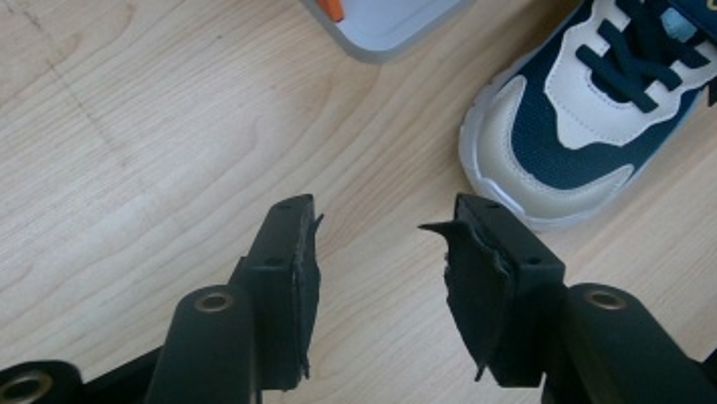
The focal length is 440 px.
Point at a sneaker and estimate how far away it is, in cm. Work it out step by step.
Position in the image: (574, 116)
Endpoints: (559, 28), (665, 140)
Size in the image = sqrt((665 - 559)**2 + (140 - 28)**2) = 154 px
Physical size ~ 7.4 cm
Distance = focal length * physical size / size in the image = 440 * 7.4 / 154 = 21.1 cm
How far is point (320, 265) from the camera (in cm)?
22.6
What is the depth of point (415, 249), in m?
0.24
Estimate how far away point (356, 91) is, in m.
0.25
